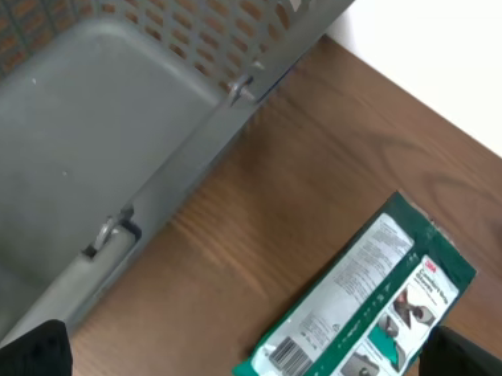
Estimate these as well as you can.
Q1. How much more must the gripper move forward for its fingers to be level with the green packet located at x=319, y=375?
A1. about 232 mm

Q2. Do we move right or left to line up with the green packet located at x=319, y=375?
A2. right

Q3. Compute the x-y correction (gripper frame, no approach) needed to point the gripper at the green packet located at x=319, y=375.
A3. right: 68 mm; down: 271 mm

